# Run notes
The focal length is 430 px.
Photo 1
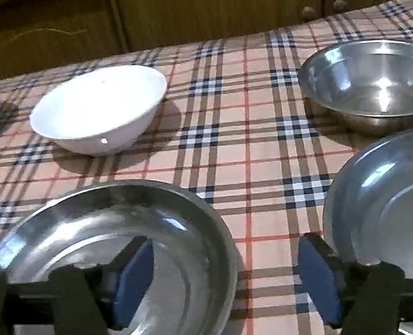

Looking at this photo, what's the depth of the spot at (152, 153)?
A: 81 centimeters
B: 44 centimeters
B
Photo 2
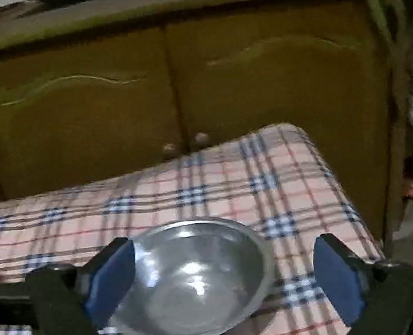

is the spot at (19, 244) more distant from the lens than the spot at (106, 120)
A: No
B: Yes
A
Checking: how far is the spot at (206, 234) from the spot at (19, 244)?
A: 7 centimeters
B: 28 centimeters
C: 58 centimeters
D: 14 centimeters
B
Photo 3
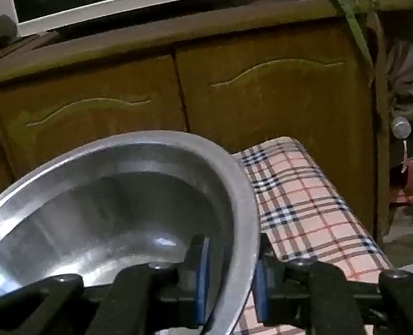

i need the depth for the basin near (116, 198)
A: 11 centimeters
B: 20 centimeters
B
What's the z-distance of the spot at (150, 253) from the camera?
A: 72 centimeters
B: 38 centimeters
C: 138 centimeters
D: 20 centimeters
D
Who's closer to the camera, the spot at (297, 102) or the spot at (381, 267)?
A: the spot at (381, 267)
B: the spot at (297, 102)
A
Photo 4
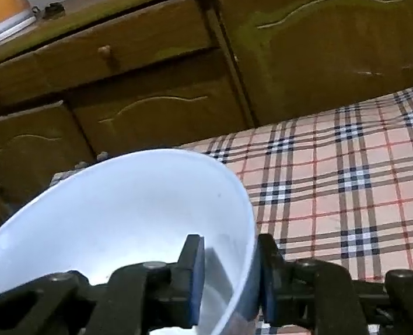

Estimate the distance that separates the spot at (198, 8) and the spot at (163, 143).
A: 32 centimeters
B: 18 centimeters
A
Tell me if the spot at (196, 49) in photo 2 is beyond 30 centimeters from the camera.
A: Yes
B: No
A
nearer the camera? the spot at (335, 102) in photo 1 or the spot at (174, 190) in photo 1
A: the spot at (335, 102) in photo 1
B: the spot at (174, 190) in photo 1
B
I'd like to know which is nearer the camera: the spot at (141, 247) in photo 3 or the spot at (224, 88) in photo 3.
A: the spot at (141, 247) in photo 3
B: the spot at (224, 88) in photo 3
A
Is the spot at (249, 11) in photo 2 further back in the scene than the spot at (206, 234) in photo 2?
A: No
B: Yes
B
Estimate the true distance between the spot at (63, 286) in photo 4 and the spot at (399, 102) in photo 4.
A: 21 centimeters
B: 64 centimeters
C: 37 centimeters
B
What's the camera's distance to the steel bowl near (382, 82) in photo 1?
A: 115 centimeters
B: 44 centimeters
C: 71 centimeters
B
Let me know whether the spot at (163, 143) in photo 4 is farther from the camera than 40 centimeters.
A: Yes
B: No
A
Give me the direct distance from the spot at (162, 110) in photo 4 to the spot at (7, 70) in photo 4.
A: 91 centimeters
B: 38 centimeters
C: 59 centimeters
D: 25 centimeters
B
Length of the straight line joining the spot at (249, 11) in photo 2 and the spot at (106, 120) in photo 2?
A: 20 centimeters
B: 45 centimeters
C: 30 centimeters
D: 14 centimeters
C
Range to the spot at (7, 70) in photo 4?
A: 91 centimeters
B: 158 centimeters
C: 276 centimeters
A
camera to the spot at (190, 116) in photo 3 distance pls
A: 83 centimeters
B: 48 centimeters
A
